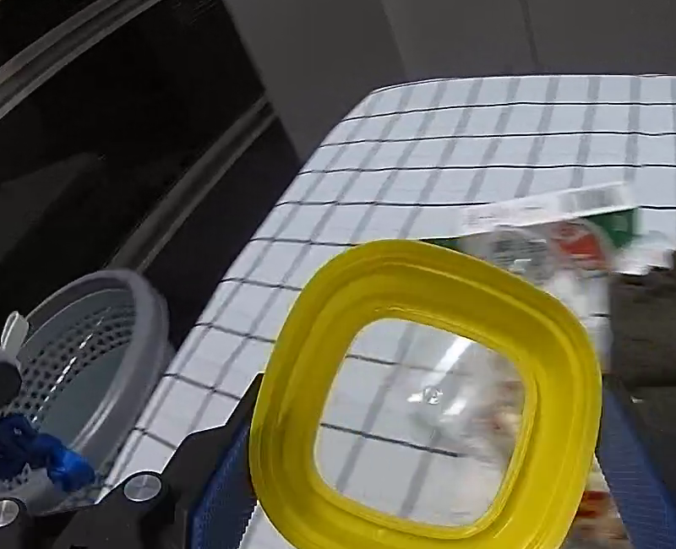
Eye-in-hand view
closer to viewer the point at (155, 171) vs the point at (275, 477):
point at (275, 477)
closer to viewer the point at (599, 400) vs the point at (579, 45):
point at (599, 400)
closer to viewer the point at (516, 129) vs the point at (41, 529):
point at (41, 529)
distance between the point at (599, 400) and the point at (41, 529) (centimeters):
11.4
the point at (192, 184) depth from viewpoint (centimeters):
77.7
